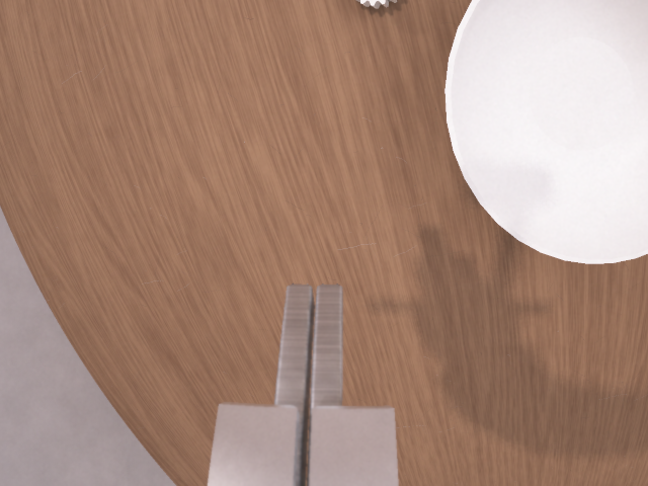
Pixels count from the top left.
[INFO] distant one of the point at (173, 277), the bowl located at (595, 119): The point at (173, 277)
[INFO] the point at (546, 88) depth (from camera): 23 centimetres
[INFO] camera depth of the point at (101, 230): 38 centimetres
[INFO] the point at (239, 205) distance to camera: 33 centimetres
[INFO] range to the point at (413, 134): 27 centimetres
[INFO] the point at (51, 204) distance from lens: 39 centimetres
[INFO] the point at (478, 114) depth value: 24 centimetres
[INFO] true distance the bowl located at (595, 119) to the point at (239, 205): 27 centimetres
